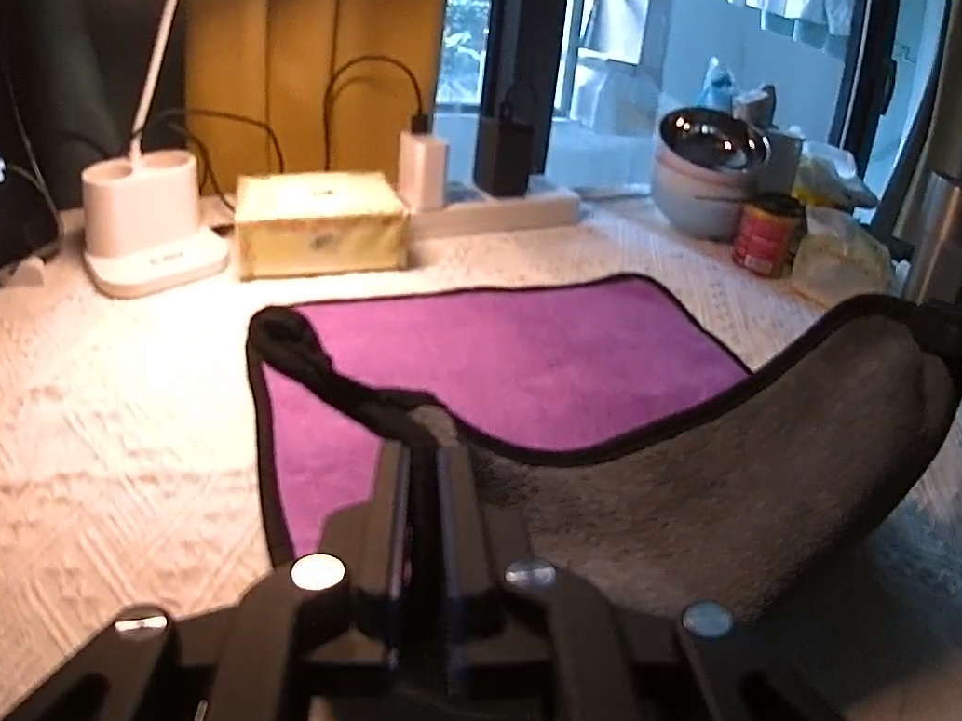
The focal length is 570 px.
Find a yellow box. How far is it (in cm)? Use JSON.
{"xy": [320, 222], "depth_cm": 38.7}
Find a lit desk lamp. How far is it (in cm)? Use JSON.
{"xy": [152, 222], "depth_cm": 39.2}
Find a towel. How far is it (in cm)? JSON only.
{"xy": [497, 361], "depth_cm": 33.0}
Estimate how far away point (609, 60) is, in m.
2.16
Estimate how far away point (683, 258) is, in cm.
49.3
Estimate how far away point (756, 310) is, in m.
0.42
